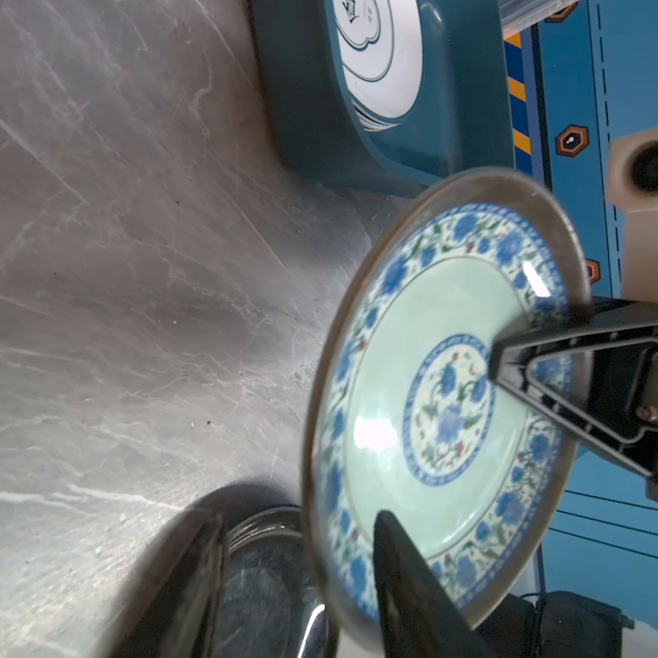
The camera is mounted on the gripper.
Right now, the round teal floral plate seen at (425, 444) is 0.064 meters from the gripper tips.
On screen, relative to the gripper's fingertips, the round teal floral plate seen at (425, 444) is higher.
